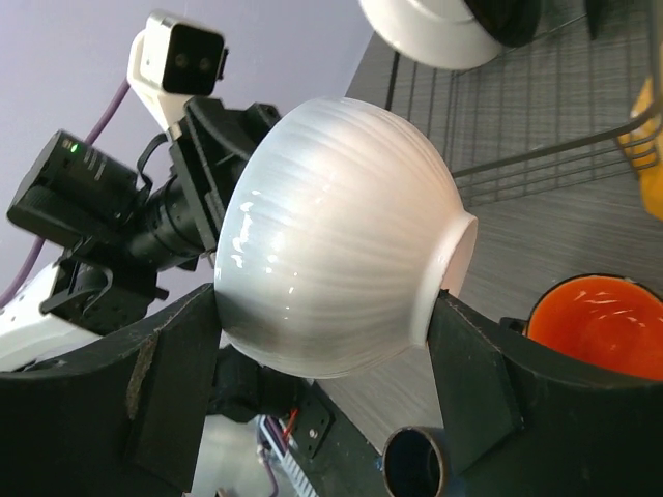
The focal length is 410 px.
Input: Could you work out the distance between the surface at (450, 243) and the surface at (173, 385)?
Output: 91 mm.
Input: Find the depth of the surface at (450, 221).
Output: 135 mm.
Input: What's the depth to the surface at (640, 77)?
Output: 366 mm.
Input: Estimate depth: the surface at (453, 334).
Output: 114 mm.
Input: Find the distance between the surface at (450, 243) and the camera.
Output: 132 mm.
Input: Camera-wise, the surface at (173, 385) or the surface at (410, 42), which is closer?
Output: The surface at (173, 385).
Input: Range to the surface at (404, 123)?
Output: 144 mm.
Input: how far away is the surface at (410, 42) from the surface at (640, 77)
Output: 220 mm.
